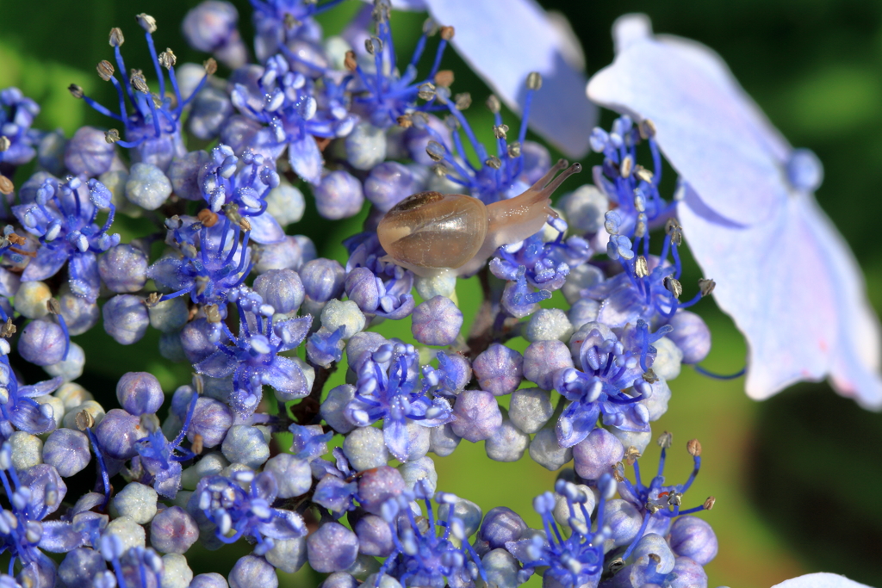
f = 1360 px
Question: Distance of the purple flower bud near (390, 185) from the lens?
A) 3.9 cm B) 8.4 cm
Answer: B

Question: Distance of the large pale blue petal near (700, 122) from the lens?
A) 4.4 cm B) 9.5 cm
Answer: B

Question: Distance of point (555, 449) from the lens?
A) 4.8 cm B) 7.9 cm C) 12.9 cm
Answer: B

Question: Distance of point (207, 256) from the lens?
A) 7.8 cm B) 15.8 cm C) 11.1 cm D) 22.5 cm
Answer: A

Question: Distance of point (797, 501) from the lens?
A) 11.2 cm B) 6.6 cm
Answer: A

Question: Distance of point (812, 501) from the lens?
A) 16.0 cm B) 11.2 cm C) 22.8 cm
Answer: B

